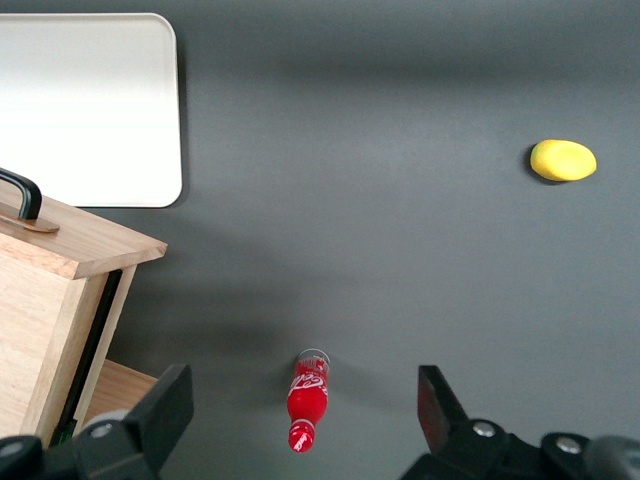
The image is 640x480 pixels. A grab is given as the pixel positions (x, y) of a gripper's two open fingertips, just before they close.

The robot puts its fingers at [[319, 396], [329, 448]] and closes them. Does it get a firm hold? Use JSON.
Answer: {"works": false, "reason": "slips"}

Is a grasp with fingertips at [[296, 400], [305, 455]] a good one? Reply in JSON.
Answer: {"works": true}

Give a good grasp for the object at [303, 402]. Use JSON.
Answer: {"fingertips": [[282, 418], [324, 424]]}

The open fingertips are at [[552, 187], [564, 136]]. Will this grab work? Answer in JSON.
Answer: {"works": true}

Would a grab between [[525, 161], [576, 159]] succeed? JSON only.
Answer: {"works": false, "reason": "finger_hits_object"}

